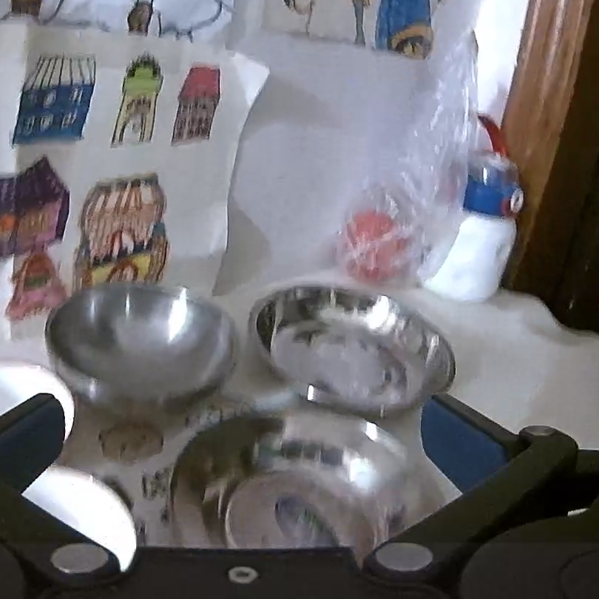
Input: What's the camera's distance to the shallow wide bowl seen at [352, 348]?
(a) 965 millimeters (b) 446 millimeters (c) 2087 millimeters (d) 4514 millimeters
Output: b
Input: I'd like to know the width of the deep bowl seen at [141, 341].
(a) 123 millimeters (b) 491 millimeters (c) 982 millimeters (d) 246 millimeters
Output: a
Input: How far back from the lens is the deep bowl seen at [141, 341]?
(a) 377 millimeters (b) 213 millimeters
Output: a
